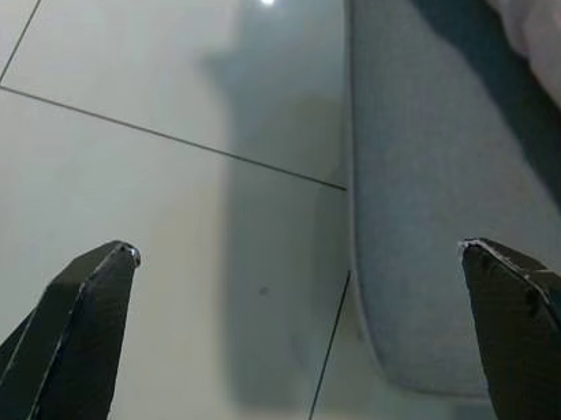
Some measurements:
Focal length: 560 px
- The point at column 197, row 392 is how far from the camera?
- 69.5 centimetres.
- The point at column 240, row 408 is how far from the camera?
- 69.0 centimetres.
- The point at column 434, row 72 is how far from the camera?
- 40.1 centimetres.
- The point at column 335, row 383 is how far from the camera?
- 69.3 centimetres.
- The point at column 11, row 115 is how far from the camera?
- 80.7 centimetres.
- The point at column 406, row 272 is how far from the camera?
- 36.6 centimetres.
